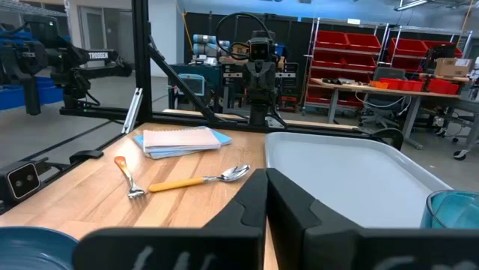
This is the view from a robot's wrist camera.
Question: From the wrist camera view, how far is the translucent teal-blue plastic cup from the fingertips?
Answer: The gap is 151 millimetres.

